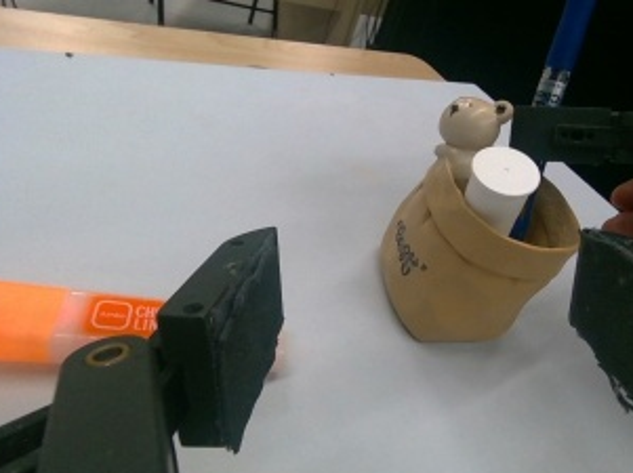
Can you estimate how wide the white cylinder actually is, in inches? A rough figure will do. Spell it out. one inch
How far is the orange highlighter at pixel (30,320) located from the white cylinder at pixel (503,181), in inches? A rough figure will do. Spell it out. seven inches
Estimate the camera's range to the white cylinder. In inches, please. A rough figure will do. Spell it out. seven inches
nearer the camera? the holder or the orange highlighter the orange highlighter
